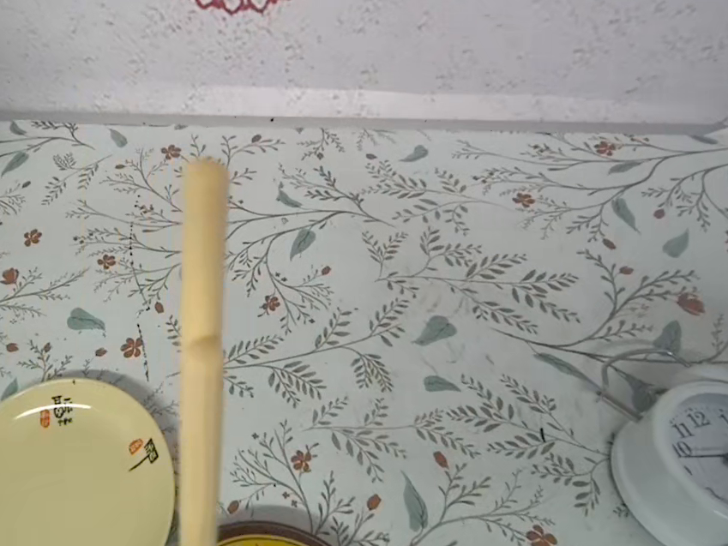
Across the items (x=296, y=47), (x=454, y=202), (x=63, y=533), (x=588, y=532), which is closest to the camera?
(x=63, y=533)

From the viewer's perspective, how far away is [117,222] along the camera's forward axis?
0.463 m

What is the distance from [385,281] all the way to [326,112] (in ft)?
0.700

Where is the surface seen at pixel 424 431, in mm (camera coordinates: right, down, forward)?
(34, 96, 398)

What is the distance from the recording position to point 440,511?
37.1cm

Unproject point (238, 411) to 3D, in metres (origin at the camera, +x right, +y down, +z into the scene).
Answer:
(-0.086, 0.088, 0.384)

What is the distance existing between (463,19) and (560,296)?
0.799 ft

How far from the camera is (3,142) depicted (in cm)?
49.8

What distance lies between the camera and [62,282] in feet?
1.378

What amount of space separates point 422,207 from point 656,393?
0.649ft

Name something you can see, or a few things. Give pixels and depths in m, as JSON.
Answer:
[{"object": "white clock", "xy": [724, 474], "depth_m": 0.371}]

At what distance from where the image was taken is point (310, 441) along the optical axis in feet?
1.247

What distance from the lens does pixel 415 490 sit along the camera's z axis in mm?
375

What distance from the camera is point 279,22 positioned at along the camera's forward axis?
53.4 centimetres

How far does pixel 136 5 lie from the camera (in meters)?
0.501

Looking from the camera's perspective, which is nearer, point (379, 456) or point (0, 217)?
point (379, 456)

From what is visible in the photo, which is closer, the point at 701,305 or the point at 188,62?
the point at 701,305

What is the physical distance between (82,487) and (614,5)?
55.4 cm
